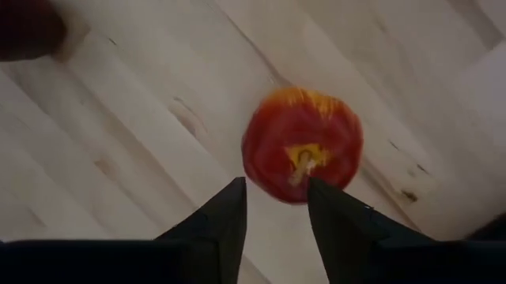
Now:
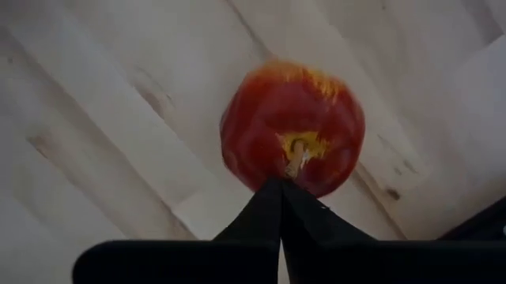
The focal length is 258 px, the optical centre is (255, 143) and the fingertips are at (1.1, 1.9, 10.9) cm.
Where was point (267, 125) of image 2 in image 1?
[276, 141]
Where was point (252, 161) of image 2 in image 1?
[267, 170]
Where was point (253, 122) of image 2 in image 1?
[265, 139]
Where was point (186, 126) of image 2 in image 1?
[216, 145]
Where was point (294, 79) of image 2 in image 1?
[296, 102]
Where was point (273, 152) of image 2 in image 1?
[282, 162]
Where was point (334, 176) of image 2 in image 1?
[338, 180]
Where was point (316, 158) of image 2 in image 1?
[320, 166]
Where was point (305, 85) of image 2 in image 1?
[305, 106]
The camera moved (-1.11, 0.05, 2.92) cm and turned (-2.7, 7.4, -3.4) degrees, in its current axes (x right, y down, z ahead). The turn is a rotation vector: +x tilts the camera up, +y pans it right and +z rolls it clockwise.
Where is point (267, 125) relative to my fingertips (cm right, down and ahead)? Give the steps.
In image 1: (276, 141)
Lens distortion: small
Without the rotation = (276, 141) rotated by (2.7, -7.4, 3.4) degrees = (243, 129)
Parallax in x = 243 − 267 = -24 px
Pixels from centre = 243 − 255 = -12 px
Depth = (focal length × move right − pixels from centre × move ahead) / parallax = (258 × (-1.11) − (-12) × 2.92) / (-24) = (-286.38 − (-35.04)) / (-24) = -251.34 / (-24) = 10.5 cm
Right of the camera = (x − centre x) × depth / focal length = (267 − 255) × 10.5 / 258 = 0.5 cm
Down from the camera = (y − centre y) × depth / focal length = (125 − 143) × 10.5 / 258 = -0.7 cm
Offset = (right, down, depth) − fingertips = (0.5, -0.7, 10.5) − (1.1, 1.9, 10.9) = (-0.6, -2.6, -0.4) cm
Between the fingers? no
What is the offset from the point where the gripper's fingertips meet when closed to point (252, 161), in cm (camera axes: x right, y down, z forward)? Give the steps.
In image 1: (267, 170)
Lens distortion: small
Without the rotation = (267, 170) rotated by (2.7, -7.4, 3.4) degrees = (232, 157)
Parallax in x = 232 − 252 = -20 px
Pixels from centre = 232 − 255 = -23 px
Depth = (focal length × move right − pixels from centre × move ahead) / parallax = (258 × (-1.11) − (-23) × 2.92) / (-20) = (-286.38 − (-67.16)) / (-20) = -219.22 / (-20) = 11.0 cm
Right of the camera = (x − centre x) × depth / focal length = (252 − 255) × 11.0 / 258 = -0.1 cm
Down from the camera = (y − centre y) × depth / focal length = (161 − 143) × 11.0 / 258 = 0.8 cm
Offset = (right, down, depth) − fingertips = (-0.1, 0.8, 11.0) − (1.1, 1.9, 10.9) = (-1.2, -1.1, 0.1) cm
Between the fingers? maybe
